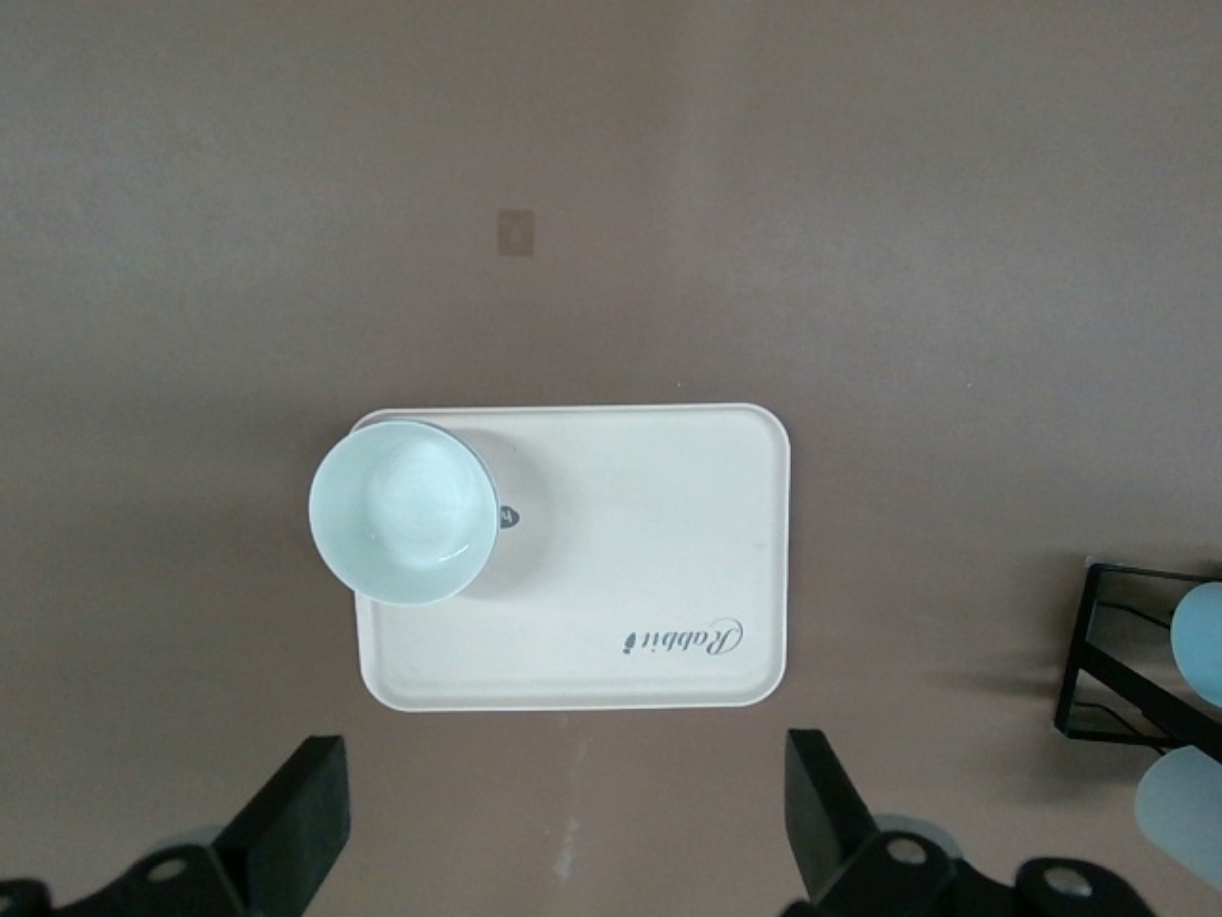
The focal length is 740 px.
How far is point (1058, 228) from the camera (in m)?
0.490
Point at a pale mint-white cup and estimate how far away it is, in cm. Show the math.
Location: (405, 511)
Opposite edges: (403, 421), (403, 604)
Apparent size = 604 − 421 = 183 px
Real size ≈ 11.9 cm
Depth = focal length × real size / apparent size = 740 × 11.9 / 183 = 48.1 cm
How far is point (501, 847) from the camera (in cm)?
56.3
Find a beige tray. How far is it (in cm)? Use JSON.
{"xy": [631, 554], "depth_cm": 52.5}
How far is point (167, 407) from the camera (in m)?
0.511
